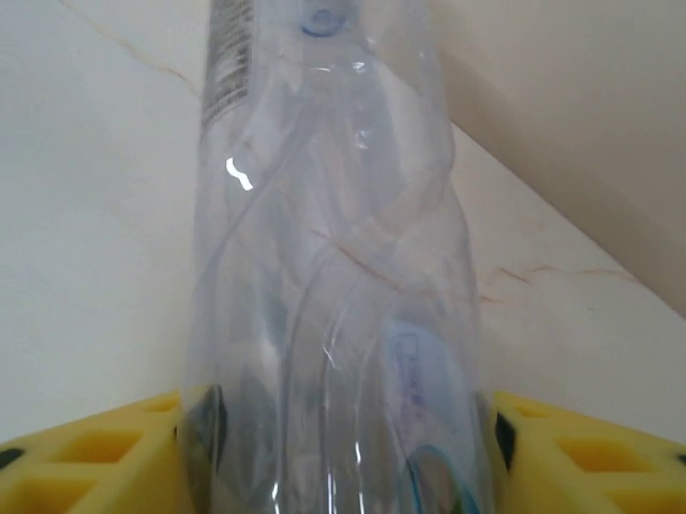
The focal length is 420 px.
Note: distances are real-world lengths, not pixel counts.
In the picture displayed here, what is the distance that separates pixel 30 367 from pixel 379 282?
0.09 m

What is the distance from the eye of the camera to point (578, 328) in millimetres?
129

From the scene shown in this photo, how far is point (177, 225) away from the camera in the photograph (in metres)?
0.12

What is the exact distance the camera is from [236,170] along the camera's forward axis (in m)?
0.12

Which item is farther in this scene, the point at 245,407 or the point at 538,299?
the point at 538,299

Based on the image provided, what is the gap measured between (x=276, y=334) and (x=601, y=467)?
0.07 metres

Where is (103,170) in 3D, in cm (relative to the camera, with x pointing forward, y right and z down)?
(11.6, -6.6, -2.4)

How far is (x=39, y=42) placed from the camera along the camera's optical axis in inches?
4.96

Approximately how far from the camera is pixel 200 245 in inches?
4.48

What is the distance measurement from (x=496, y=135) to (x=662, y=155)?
0.05 m

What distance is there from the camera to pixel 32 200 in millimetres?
109

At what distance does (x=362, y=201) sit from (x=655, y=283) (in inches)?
4.15

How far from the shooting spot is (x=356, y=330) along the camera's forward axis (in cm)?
10.4

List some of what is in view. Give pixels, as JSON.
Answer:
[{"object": "clear plastic bottle", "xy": [332, 267]}]

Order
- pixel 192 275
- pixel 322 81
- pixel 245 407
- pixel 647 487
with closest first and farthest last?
1. pixel 647 487
2. pixel 245 407
3. pixel 192 275
4. pixel 322 81

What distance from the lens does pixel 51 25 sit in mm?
129

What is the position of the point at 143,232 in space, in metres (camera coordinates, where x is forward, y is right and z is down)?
(0.112, -0.053, -0.006)

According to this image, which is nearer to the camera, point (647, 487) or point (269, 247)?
point (647, 487)
